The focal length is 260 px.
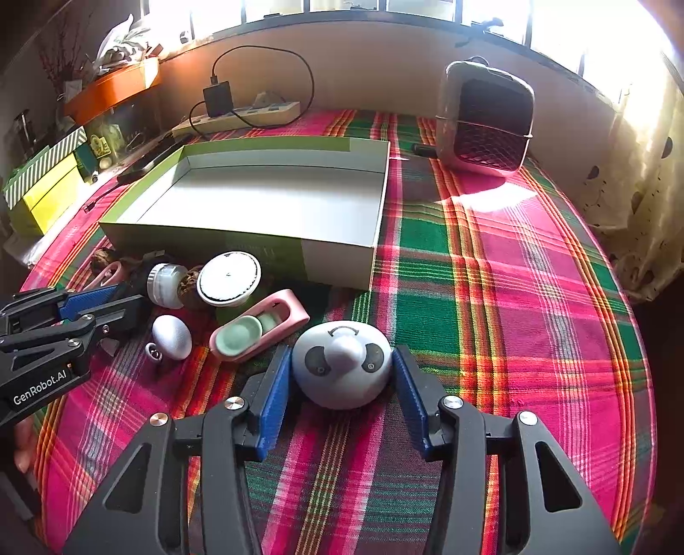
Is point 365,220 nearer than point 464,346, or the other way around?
point 464,346

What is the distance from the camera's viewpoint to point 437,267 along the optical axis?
0.17 m

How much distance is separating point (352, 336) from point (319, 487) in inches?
2.76

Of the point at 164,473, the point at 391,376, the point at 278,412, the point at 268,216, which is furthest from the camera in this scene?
the point at 268,216

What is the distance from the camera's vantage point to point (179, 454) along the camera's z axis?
0.06 meters

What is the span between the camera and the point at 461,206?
8.28 inches

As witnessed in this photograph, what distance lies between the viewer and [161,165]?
0.22 metres

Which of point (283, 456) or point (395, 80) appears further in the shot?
point (395, 80)

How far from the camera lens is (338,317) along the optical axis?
14.2cm

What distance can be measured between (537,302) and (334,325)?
5.68 inches

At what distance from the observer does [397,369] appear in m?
0.10

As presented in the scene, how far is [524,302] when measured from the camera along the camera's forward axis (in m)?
0.15

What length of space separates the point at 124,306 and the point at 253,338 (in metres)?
0.09

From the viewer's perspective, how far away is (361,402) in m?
0.11

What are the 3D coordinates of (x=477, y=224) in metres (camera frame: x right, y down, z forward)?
(0.116, -0.052, 0.197)

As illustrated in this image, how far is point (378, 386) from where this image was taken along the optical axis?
0.351ft

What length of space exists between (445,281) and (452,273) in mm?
10

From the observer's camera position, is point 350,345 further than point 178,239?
No

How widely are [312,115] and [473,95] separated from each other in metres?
0.31

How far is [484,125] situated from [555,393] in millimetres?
251

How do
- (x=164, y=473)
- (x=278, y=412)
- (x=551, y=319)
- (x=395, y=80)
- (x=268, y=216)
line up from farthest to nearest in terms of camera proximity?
(x=395, y=80) > (x=268, y=216) > (x=551, y=319) > (x=278, y=412) > (x=164, y=473)

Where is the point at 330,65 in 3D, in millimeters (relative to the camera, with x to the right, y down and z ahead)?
(-18, -416, 367)

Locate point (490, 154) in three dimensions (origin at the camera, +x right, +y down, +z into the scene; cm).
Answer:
(16.5, -14.4, 22.7)
